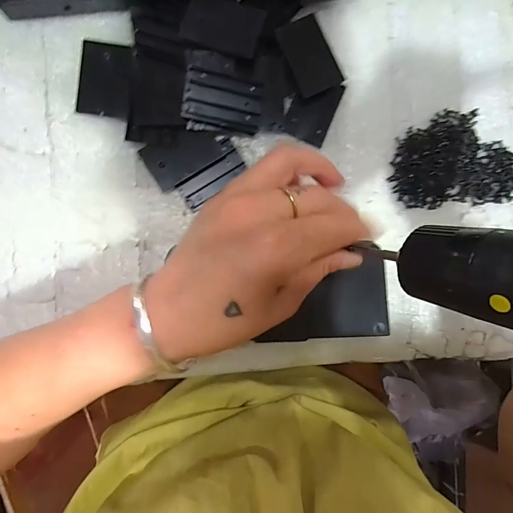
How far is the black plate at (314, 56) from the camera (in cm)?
25.9
